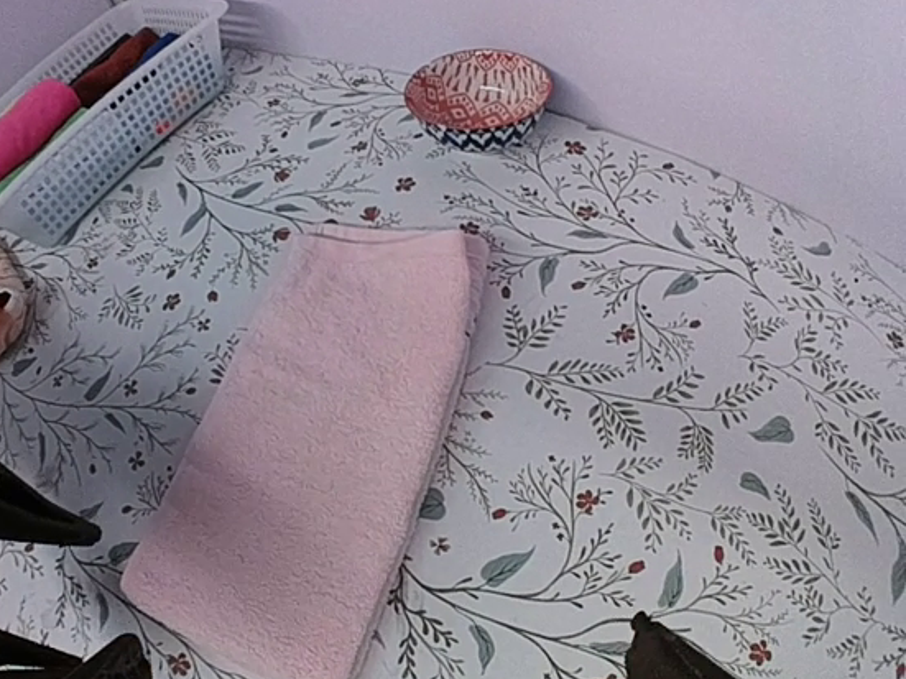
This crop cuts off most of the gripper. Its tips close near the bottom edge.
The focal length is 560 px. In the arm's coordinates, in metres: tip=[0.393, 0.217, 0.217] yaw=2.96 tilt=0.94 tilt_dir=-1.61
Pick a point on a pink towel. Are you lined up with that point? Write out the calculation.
Pink towel: pixel (268, 558)
Spot straight below the gripper: (465, 655)
Error right in the picture ≈ -0.114 m
Error up in the picture ≈ 0.060 m
Picture right, in the arm's axes = (cos(yaw), sin(yaw)) = (cos(2.96), sin(2.96)) = (-0.984, 0.181)
Picture up, in the arm's axes = (-sin(yaw), cos(yaw)) = (-0.181, -0.984)
Move = error right × picture right + error up × picture up = -0.114 × (-0.984, 0.181) + 0.060 × (-0.181, -0.984) = (0.101, -0.080) m
New position = tip + move = (0.393, 0.217) + (0.101, -0.080) = (0.494, 0.137) m
Distance to move = √(0.101² + (-0.080)²) = 0.129 m
Lined up (within 0.02 m)? 0.129 ≥ 0.02, so no
